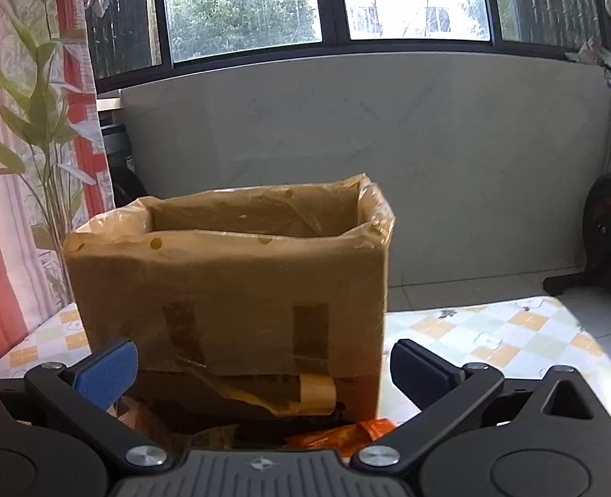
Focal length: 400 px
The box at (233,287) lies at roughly 30.6 cm from the camera.
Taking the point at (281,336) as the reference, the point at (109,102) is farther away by 101.3 cm.
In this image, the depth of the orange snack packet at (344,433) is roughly 31.7 cm.
